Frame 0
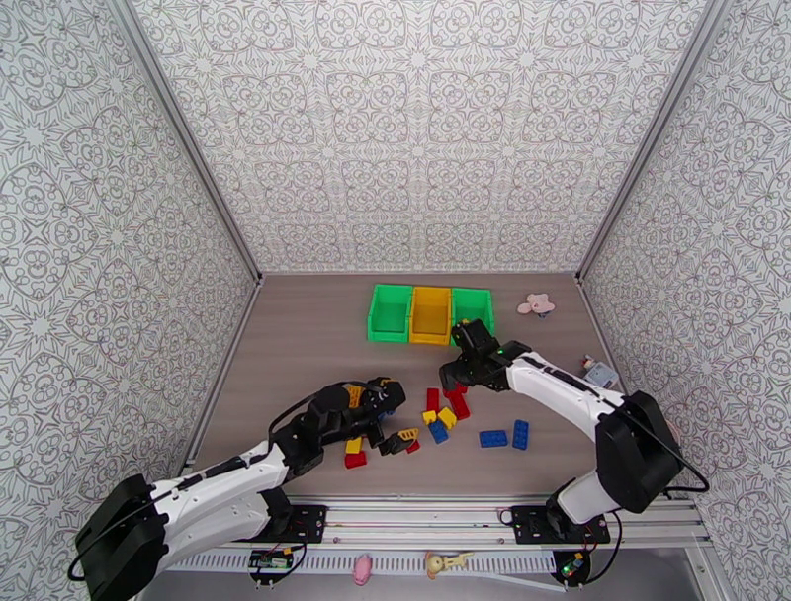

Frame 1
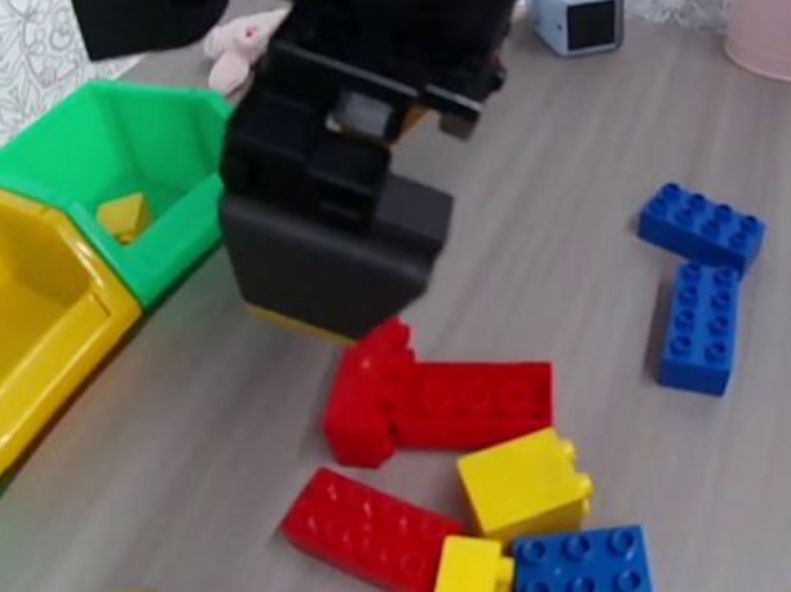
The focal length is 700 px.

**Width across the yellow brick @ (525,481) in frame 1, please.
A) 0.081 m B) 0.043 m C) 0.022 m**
B

